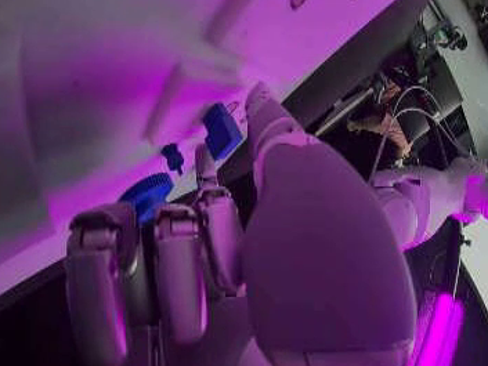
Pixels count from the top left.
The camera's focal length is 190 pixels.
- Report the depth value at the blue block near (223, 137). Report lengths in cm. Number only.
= 11.4
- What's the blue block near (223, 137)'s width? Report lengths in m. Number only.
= 0.022
